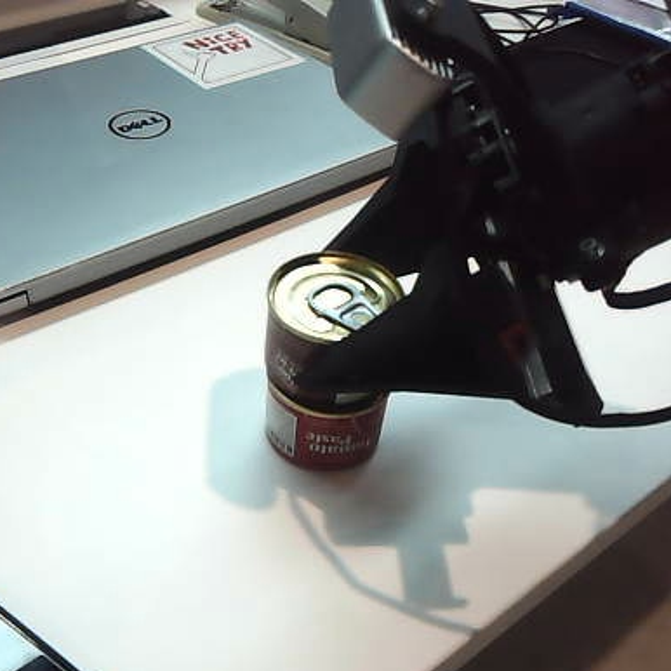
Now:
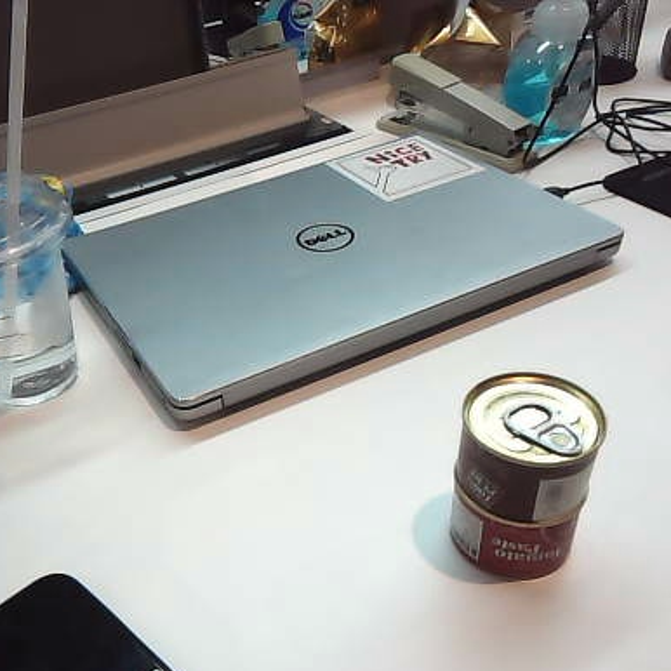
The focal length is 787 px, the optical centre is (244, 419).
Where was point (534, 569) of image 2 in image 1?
[346, 460]
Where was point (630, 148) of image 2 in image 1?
hidden
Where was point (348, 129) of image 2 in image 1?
[166, 14]
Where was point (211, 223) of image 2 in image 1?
[14, 105]
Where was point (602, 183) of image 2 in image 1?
hidden
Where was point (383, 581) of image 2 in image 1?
[197, 477]
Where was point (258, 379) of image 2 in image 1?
[66, 274]
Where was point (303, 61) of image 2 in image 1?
out of view
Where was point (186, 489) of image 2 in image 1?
out of view
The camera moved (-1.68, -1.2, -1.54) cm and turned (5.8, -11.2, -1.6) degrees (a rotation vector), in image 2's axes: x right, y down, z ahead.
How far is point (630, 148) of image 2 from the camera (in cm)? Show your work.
In image 1: hidden, so can't triangulate
Estimated depth ≈ 66.3 cm
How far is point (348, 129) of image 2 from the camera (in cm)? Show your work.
In image 1: (166, 14)
Lens distortion: small
Corrected for the turn = (166, 14) rotated by (-5.8, 11.2, 1.6) degrees = (330, 110)
Parallax in y = 110 − 129 = -19 px
Pixels from centre = 110 − 419 = -309 px
Depth = (focal length × move down − pixels from centre × move ahead) ÷ parallax = (787 × (-1.2) − (-309) × (-1.54)) ÷ (-19) = (-944.4 − 475.86) ÷ (-19) = -1420.26 ÷ (-19) = 74.8 cm
